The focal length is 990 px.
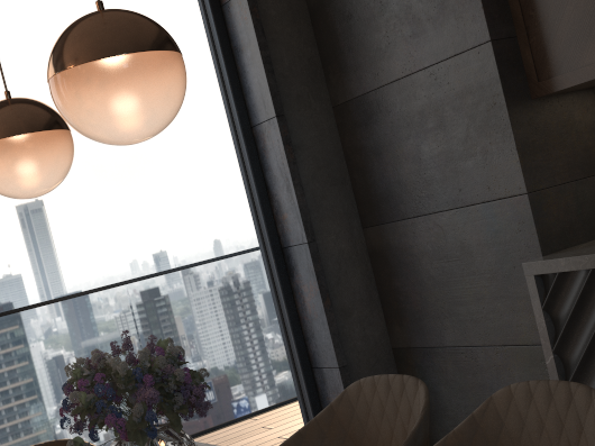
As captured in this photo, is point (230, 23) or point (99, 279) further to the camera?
point (230, 23)

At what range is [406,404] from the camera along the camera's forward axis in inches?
104

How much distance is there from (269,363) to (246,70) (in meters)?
1.40

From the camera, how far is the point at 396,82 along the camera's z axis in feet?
14.2

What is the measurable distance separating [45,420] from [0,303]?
52cm

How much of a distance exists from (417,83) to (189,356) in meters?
1.61

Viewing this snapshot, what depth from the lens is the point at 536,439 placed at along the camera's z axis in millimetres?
2161

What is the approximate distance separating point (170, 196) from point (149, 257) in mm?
304

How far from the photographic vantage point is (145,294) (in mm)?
4524

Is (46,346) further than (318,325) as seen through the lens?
No

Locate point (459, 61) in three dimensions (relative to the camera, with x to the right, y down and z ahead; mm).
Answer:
(649, -646, 3934)

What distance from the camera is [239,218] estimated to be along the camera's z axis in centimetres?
479

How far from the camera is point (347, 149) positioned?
4.76 metres

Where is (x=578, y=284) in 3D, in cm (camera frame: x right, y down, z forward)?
(102, 22, 351)

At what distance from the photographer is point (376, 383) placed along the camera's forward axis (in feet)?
9.09

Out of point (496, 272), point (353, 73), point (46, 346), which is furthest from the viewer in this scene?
point (353, 73)

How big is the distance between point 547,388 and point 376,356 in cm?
263

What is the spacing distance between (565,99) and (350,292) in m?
1.42

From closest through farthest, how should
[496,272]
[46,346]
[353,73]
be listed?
[496,272] → [46,346] → [353,73]

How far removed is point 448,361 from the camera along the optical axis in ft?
14.5

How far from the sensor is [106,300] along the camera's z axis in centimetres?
443

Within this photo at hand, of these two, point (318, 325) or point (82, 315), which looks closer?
point (82, 315)

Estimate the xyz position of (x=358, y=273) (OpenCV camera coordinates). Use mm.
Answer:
(296, 244, 4758)
